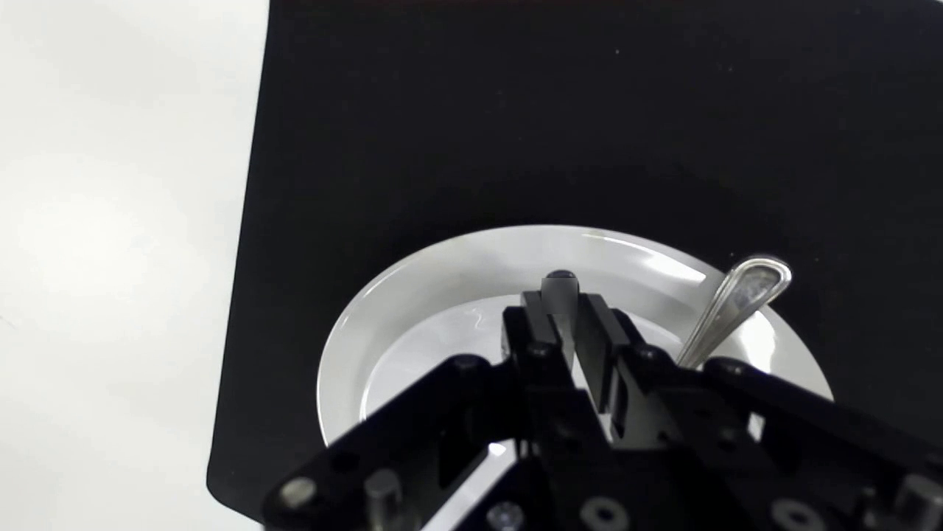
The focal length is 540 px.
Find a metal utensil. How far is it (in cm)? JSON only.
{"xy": [757, 279], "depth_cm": 18.8}
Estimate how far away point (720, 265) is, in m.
0.224
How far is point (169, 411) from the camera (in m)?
0.364
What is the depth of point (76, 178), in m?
0.293
